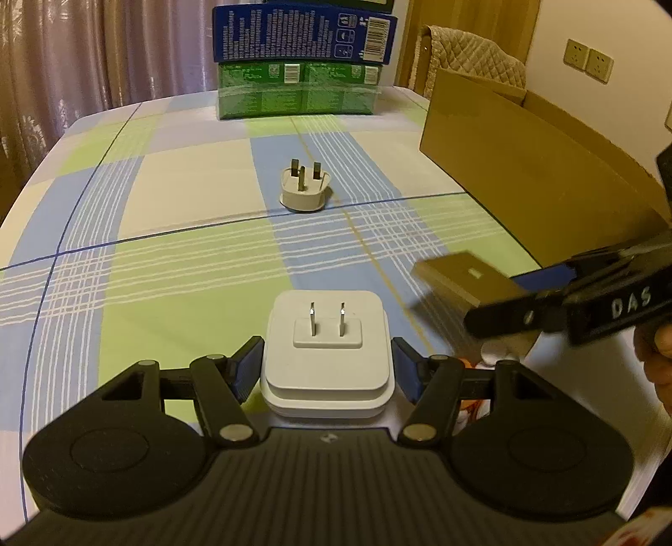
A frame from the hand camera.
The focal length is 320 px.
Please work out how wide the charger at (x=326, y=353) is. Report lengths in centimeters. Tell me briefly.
5.5 centimetres

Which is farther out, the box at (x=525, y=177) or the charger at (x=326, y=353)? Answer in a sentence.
That would be the box.

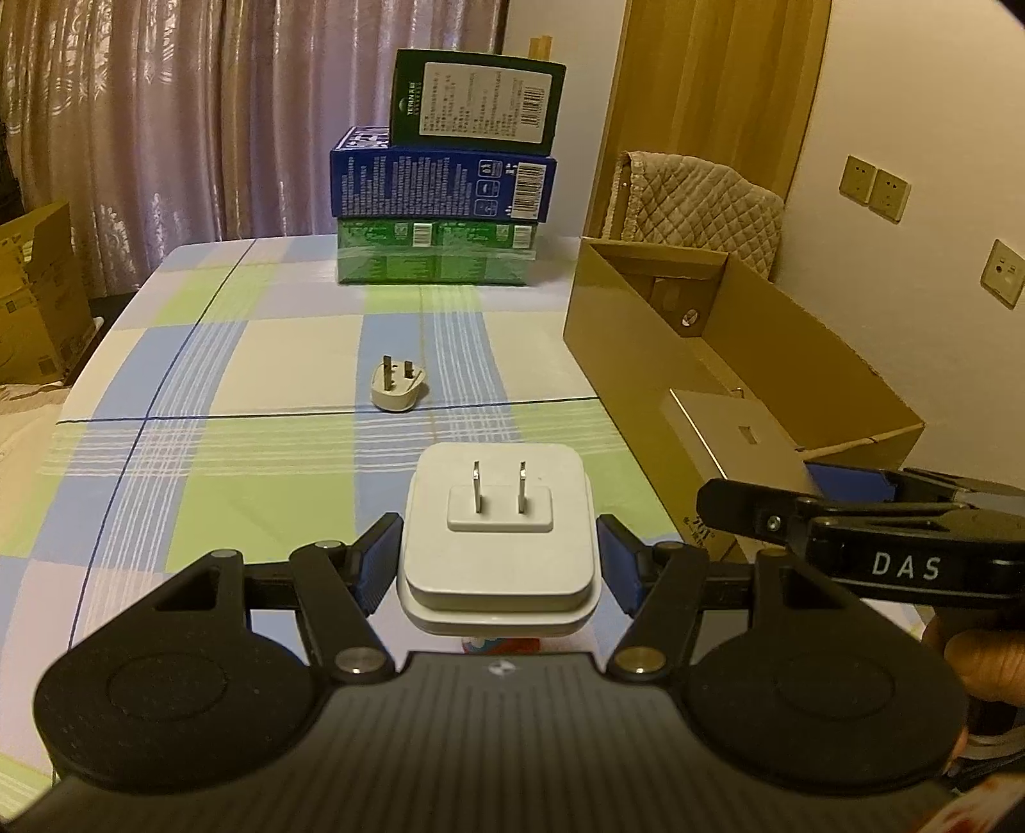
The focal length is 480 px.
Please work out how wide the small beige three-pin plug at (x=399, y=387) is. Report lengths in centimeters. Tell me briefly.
4.8 centimetres

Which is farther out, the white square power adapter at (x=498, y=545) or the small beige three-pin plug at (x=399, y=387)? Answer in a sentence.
That would be the small beige three-pin plug.

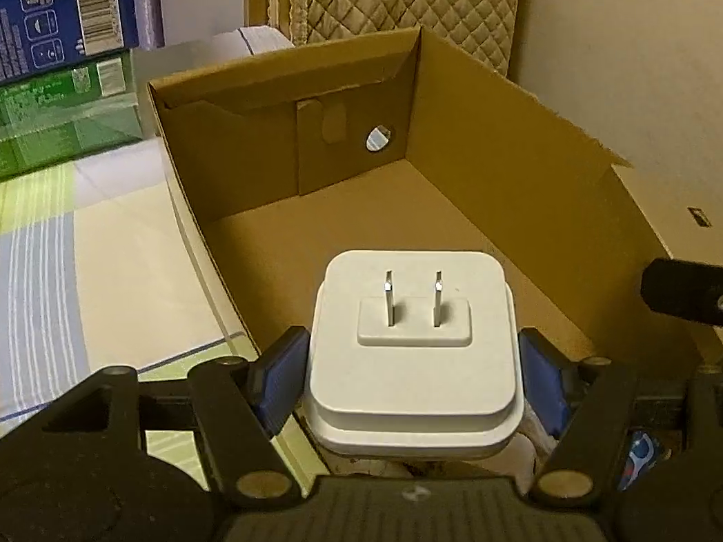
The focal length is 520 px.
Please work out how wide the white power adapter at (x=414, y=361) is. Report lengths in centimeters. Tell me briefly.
5.5 centimetres

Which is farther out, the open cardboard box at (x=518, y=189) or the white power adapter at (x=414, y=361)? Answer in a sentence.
That would be the open cardboard box.

